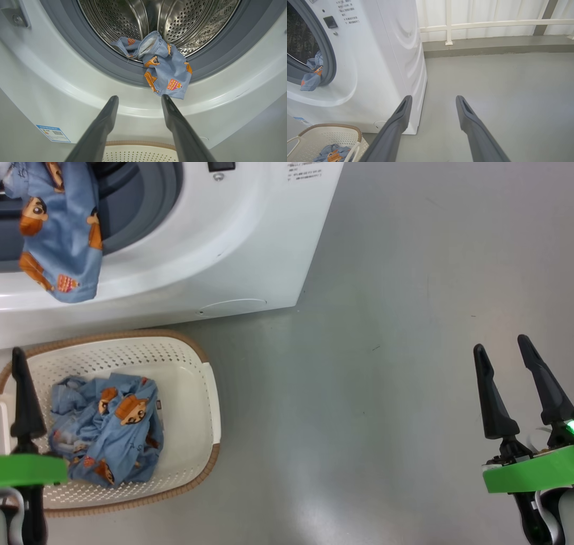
farther of the perforated steel drum at (x=191, y=22) and the grey rubber gasket at (x=93, y=56) = the perforated steel drum
estimated depth of the point at (x=136, y=96) = 0.241 m
the point at (x=63, y=22) distance to camera = 0.142 m
